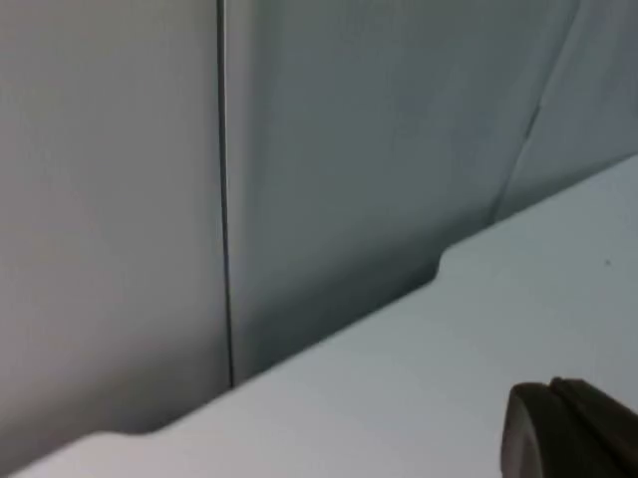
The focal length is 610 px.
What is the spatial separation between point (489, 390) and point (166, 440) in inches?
12.43

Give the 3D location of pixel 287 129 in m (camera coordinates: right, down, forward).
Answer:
(-0.030, -0.101, 0.515)

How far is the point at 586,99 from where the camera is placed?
30.06 inches

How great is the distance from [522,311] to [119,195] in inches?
18.06

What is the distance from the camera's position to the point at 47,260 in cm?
45.6

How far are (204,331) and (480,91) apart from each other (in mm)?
374

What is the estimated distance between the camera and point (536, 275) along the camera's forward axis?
737 millimetres

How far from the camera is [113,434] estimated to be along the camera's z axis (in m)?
0.58

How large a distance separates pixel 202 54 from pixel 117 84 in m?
0.06

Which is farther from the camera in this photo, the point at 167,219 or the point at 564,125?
the point at 564,125

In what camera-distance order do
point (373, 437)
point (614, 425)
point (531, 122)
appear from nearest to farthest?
point (614, 425)
point (373, 437)
point (531, 122)

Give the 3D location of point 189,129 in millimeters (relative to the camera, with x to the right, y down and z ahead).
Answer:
(-99, -89, 455)

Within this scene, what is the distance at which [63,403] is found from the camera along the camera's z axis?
1.833 ft

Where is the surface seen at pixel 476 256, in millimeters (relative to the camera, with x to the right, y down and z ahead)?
(191, 8, 764)

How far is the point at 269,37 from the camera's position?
448mm

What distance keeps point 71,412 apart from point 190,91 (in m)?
0.33

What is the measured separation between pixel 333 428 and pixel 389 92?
0.32 meters

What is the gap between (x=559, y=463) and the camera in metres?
0.09

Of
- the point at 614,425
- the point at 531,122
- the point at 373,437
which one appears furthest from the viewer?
the point at 531,122

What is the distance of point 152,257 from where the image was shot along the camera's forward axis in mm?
512

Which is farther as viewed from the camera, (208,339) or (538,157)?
(538,157)

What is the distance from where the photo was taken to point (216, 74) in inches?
17.31

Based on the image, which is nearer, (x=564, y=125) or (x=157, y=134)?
(x=157, y=134)
